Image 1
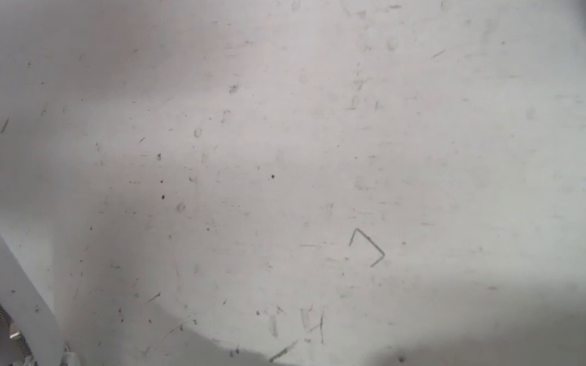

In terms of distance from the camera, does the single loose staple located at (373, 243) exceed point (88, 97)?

no

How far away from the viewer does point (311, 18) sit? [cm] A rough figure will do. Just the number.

14

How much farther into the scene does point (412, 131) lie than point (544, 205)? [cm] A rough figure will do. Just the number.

2

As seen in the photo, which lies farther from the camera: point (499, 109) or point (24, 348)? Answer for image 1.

point (24, 348)

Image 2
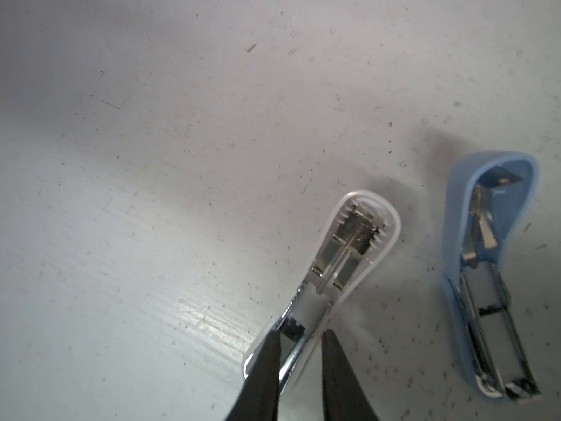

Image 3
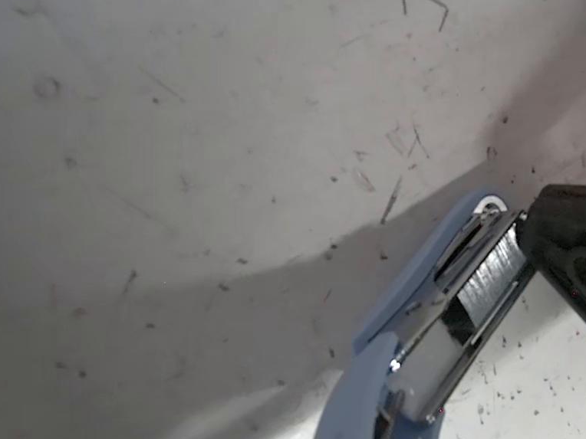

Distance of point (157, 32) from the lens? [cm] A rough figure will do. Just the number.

11

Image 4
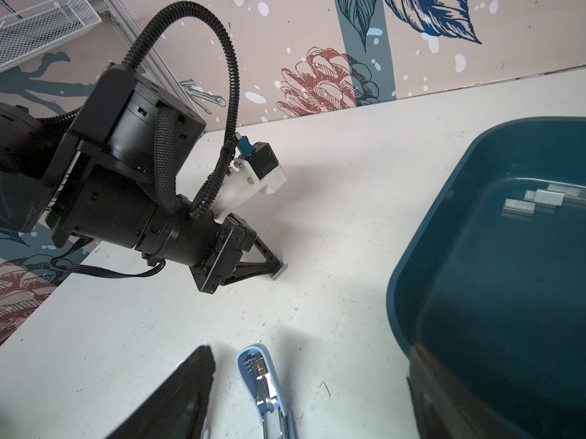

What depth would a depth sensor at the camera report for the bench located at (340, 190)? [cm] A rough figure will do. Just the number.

37

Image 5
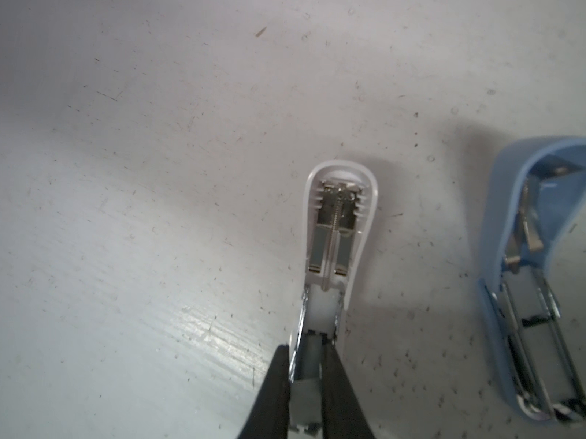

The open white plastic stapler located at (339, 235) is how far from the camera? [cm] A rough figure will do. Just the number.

12

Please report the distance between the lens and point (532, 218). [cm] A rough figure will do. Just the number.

9

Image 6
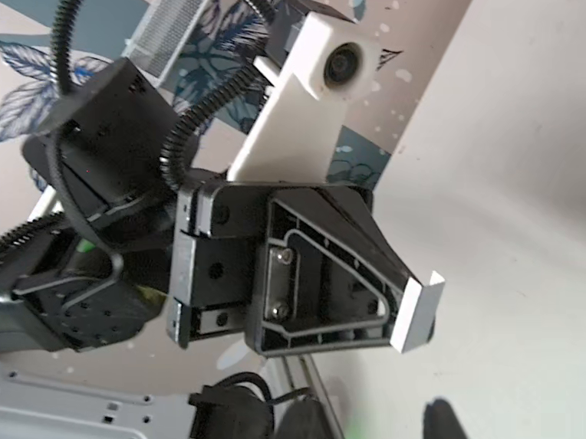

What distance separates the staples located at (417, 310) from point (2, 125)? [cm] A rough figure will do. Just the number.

69

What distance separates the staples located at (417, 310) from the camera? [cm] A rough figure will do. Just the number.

17

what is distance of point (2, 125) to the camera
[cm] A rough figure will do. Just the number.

71

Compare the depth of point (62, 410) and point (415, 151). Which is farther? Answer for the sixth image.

point (415, 151)

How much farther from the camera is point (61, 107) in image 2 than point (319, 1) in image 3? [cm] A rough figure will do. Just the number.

7

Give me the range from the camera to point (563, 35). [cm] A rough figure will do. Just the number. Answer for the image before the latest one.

13

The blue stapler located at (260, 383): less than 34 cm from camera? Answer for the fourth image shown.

yes

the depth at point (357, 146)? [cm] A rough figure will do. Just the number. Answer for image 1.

12

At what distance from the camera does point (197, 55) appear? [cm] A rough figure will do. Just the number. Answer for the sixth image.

72

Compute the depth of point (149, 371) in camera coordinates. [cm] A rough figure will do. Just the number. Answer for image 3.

11

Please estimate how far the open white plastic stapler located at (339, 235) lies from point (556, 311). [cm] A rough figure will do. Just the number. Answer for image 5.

9

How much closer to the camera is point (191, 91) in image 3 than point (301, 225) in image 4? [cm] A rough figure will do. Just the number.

25

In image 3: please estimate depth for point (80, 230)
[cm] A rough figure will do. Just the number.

11

